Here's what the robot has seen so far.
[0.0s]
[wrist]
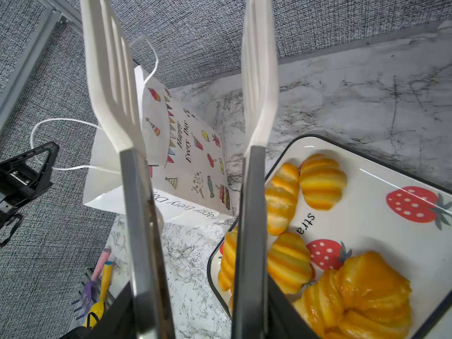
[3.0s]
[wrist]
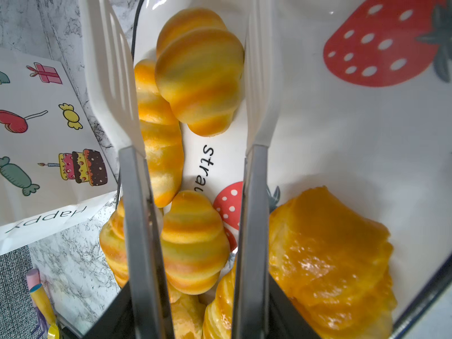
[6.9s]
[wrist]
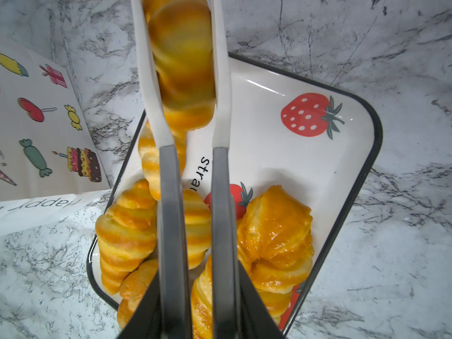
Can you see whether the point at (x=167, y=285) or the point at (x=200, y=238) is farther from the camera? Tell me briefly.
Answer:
The point at (x=200, y=238), I'd say.
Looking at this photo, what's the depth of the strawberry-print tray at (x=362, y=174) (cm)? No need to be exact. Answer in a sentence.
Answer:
It's about 21 cm away.
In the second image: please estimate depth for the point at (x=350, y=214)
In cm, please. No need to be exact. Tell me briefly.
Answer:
Depth: 12 cm.
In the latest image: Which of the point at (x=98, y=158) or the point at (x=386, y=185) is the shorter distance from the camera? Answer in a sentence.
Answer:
It's the point at (x=386, y=185).
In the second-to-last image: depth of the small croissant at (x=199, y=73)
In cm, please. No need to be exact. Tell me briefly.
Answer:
Roughly 12 cm from the viewpoint.
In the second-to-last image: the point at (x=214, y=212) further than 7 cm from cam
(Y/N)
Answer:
Y.
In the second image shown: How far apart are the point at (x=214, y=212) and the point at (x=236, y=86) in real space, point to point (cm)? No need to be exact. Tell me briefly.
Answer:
Estimated: 10 cm.
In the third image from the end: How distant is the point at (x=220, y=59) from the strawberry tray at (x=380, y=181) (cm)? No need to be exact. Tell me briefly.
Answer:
Estimated: 49 cm.
